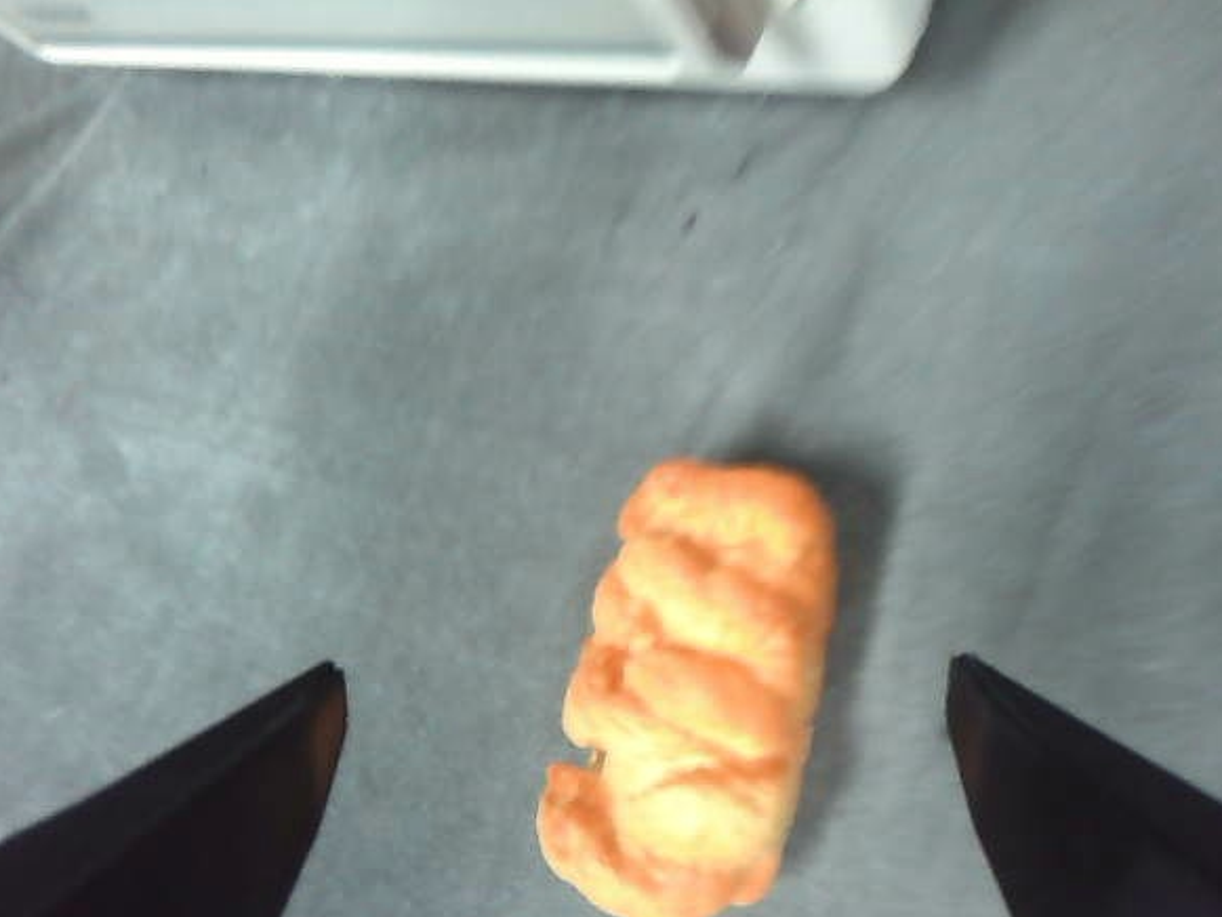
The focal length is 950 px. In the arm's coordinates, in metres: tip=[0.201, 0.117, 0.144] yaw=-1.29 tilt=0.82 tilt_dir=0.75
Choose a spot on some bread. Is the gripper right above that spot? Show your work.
Bread: at (699, 686)
Going straight down, the gripper lands at: (870, 740)
Error right in the picture ≈ -0.026 m
Error up in the picture ≈ 0.008 m
Picture right, in the arm's axes = (cos(yaw), sin(yaw)) = (cos(-1.29), sin(-1.29)) = (0.277, -0.961)
Picture up, in the arm's axes = (-sin(yaw), cos(yaw)) = (0.961, 0.277)
Move = error right · picture right + error up · picture up = -0.026 · (0.277, -0.961) + 0.008 · (0.961, 0.277) = (0.000, 0.027) m
New position = tip + move = (0.201, 0.117) + (0.000, 0.027) = (0.201, 0.144) m
Length of the move = √(0.000² + 0.027²) = 0.027 m
Lined up (within 0.02 m)? 0.027 ≥ 0.02, so no
